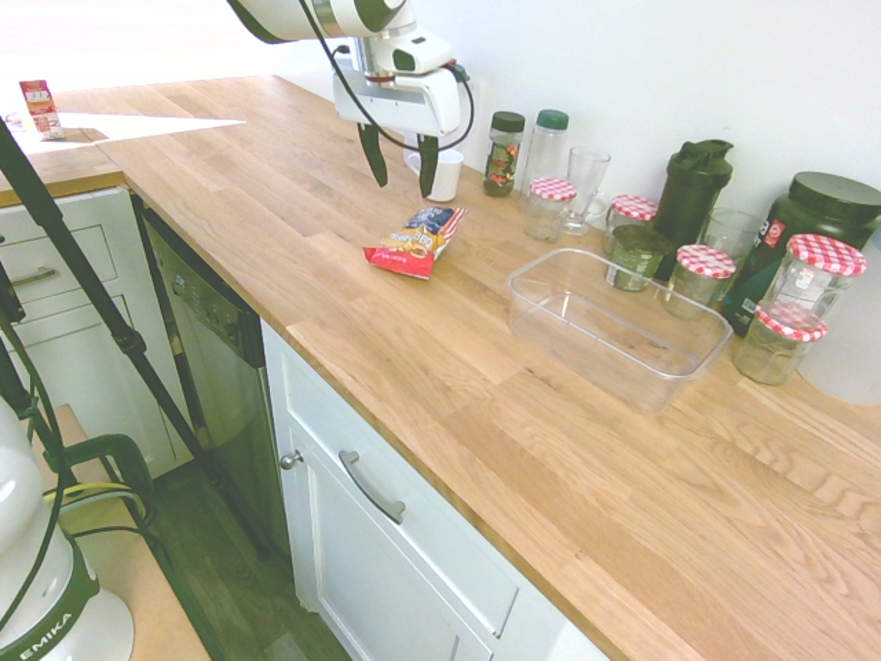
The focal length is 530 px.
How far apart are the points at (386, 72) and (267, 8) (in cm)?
16.1
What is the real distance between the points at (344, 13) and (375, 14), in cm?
3.1
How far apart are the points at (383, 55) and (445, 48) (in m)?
0.076
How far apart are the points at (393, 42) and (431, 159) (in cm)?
15.5
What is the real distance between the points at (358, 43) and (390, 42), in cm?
4.2
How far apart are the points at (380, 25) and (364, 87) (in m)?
0.163
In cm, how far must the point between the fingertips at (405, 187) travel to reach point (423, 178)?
5.7
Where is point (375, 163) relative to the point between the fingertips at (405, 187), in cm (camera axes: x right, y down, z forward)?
-4.5, -3.5, -0.7
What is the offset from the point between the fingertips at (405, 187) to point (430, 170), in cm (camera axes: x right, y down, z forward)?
3.8, -1.1, -5.4
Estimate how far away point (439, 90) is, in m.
0.646
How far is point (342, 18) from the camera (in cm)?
54.6
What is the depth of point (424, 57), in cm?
62.3
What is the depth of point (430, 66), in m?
0.630
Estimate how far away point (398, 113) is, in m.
0.704
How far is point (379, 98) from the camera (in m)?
0.709
